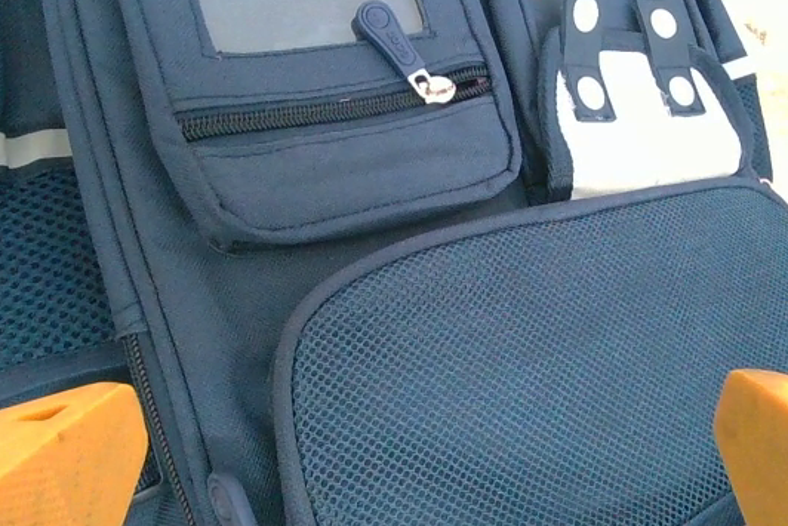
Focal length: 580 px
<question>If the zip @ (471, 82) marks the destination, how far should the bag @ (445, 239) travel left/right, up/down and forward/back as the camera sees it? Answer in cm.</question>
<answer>1.2 right / 5.3 up / 4.9 forward</answer>
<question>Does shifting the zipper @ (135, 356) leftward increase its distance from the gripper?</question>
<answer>Yes</answer>
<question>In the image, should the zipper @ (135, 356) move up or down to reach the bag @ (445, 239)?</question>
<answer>up</answer>
